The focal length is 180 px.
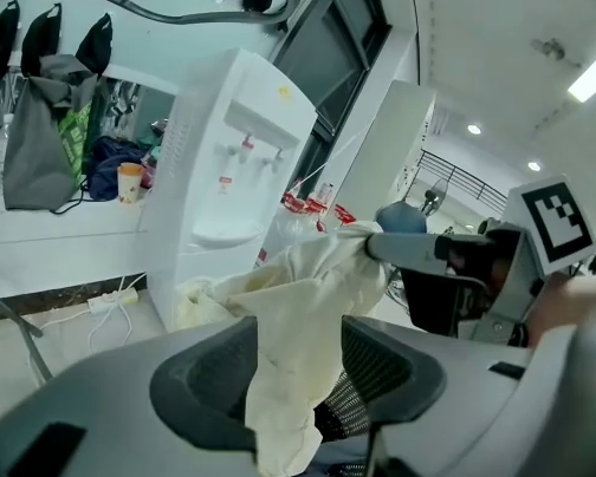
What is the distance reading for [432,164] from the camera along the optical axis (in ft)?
16.904

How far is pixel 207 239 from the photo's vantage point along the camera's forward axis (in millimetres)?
384

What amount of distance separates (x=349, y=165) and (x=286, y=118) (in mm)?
1266

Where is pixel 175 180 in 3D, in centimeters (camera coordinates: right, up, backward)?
(-26.9, 12.6, -33.5)

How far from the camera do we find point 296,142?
0.451m

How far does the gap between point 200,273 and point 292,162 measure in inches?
15.89

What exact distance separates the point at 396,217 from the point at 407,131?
0.733m

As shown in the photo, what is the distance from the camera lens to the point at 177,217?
337 mm

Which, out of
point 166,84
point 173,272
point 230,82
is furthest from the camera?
point 166,84

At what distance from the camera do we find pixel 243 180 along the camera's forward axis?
42.4 centimetres

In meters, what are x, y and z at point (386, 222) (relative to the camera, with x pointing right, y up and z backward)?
(0.722, 0.126, -1.372)

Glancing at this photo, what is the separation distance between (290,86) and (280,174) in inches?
9.14

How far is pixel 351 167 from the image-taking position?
1.489 m

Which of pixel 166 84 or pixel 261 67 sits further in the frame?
pixel 166 84

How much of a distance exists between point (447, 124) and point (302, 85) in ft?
21.617

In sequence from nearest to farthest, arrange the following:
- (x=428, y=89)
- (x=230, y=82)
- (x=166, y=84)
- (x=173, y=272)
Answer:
(x=230, y=82) → (x=173, y=272) → (x=166, y=84) → (x=428, y=89)

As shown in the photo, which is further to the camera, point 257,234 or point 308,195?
point 308,195

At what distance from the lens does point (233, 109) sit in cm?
27.5

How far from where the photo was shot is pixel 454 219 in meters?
5.019

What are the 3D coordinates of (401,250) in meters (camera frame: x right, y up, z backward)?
(0.079, -0.010, -0.125)

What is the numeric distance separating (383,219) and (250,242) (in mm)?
1214

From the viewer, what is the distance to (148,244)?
0.500 meters

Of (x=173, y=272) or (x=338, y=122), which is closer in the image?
(x=173, y=272)
